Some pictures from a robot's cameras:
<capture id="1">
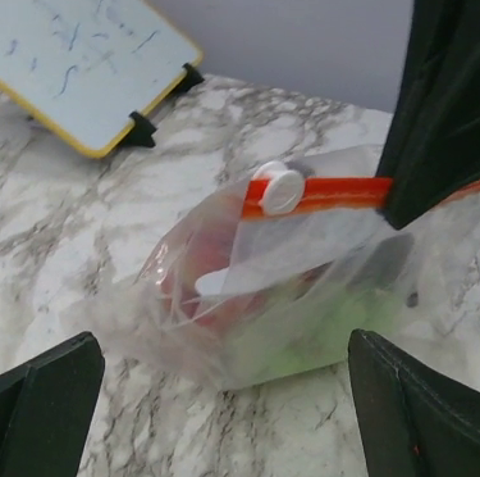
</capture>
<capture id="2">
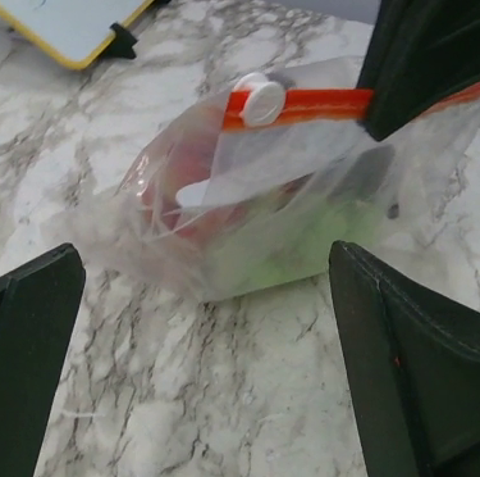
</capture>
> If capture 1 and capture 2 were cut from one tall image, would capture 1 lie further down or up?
Up
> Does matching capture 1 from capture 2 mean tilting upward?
Yes
